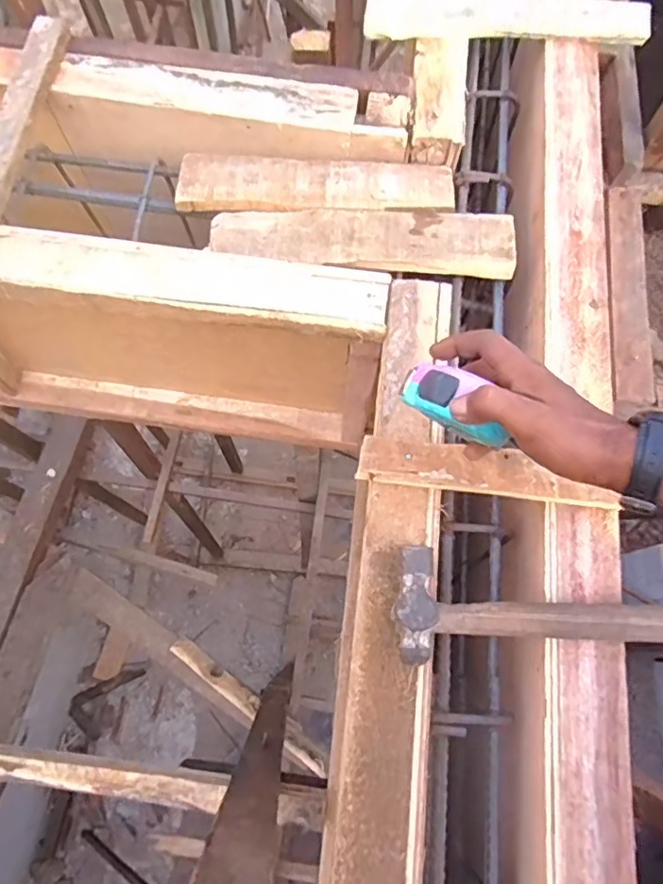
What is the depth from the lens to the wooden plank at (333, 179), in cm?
67.2
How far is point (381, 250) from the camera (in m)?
0.63
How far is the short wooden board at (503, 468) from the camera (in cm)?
51.2
